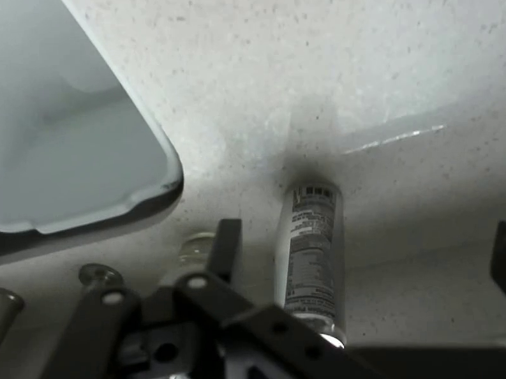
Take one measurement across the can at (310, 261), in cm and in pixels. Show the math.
Actual span ≈ 5.7 cm
Edges: (274, 263), (343, 261)
Apparent span = √((343 - 274)² + (263 - 261)²) = 69 px
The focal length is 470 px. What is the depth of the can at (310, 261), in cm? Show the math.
Distance from the camera = focal length × actual span / apparent span = 470 × 5.7 / 69 = 38.8 cm
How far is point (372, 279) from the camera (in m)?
0.500
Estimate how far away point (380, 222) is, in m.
0.471
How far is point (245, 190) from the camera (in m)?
0.455
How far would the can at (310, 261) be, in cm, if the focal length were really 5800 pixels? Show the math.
Distance from the camera = focal length × actual span / apparent span = 5800 × 5.7 / 69 = 479.1 cm
